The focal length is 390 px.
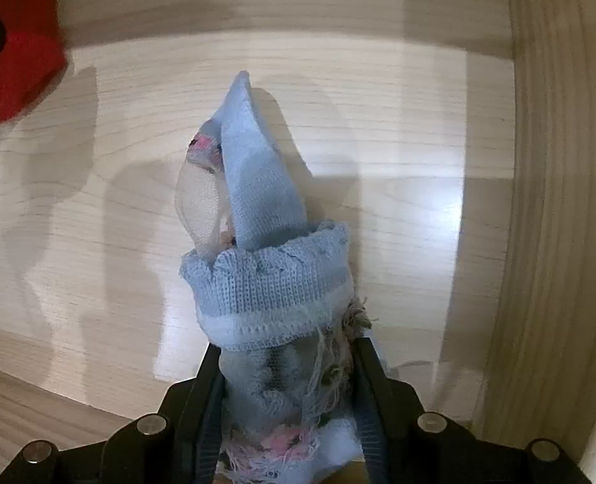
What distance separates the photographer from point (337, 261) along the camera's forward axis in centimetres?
9.8

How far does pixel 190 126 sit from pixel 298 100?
0.126 feet

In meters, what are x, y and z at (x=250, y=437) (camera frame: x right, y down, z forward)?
(-0.012, 0.050, 0.090)

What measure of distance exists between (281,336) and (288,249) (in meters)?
0.02

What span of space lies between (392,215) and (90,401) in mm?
151

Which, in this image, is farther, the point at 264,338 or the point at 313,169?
the point at 313,169

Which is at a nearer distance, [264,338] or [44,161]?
[264,338]

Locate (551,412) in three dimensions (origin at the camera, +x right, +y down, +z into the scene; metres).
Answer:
(0.066, 0.044, 0.079)

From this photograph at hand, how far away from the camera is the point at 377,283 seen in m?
0.12

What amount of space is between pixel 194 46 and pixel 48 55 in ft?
0.24

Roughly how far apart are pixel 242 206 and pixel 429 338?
0.08 metres

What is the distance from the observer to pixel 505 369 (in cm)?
11.4

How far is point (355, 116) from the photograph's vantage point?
121 millimetres

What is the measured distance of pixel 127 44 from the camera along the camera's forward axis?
12.7cm

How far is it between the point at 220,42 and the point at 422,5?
0.07m

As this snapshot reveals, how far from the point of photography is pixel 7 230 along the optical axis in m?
0.14

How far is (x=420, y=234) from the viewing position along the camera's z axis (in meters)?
0.12

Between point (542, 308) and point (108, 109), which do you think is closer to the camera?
point (542, 308)

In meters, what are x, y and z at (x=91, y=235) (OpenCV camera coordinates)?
(-0.082, -0.003, 0.140)

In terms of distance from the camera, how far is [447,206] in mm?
121

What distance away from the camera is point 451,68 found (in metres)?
0.12
